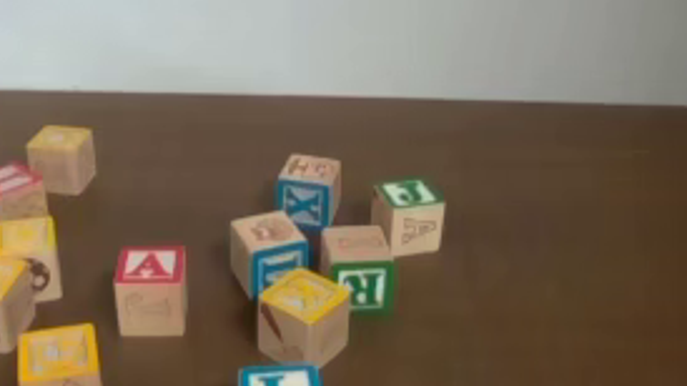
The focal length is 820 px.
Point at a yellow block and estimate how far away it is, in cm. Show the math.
Pixel: (58, 354)
Edge pixels: (18, 359), (97, 347)
Size in the image = sqrt((97 - 18)**2 + (359 - 347)**2) = 80 px
True size ~ 3.1 cm
Depth = focal length * true size / size in the image = 820 * 3.1 / 80 = 31.8 cm
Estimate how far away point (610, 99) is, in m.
0.635
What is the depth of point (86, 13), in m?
0.610
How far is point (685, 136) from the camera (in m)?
0.581
